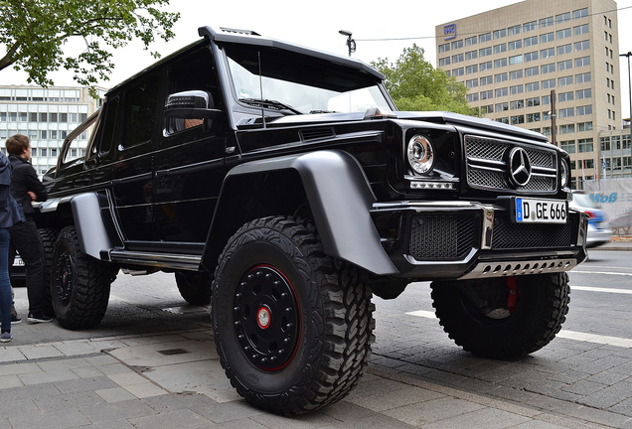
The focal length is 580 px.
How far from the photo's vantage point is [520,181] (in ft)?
10.8

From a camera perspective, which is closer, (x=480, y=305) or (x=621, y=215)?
(x=480, y=305)

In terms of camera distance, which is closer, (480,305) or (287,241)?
(287,241)

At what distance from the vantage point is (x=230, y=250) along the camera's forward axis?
3268 mm

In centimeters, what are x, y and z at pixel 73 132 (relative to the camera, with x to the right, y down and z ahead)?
(-287, -97, 681)

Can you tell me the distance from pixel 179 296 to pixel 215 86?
5032 millimetres

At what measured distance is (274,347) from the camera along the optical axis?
3.10m

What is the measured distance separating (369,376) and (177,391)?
1.27 meters

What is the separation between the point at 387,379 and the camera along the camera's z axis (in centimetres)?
382

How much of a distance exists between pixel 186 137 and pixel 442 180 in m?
2.05

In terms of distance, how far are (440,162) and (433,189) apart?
0.57 feet

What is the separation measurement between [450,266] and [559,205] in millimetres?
1007

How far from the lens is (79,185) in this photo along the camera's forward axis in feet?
19.3

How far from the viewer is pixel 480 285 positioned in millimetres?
3990

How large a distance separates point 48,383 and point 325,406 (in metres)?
1.83

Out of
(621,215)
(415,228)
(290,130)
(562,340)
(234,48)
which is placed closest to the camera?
(415,228)

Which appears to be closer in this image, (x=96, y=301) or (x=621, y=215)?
(x=96, y=301)

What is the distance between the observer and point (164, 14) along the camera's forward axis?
17531 mm

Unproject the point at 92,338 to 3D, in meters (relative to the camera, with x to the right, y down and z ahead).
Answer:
(-2.02, 1.12, 5.23)

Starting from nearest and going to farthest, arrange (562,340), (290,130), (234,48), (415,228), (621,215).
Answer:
(415,228)
(290,130)
(234,48)
(562,340)
(621,215)

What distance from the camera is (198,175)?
400 centimetres

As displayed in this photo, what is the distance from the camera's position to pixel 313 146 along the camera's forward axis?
3.13m

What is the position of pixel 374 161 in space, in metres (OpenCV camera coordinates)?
(0.29, -0.27, 2.88)
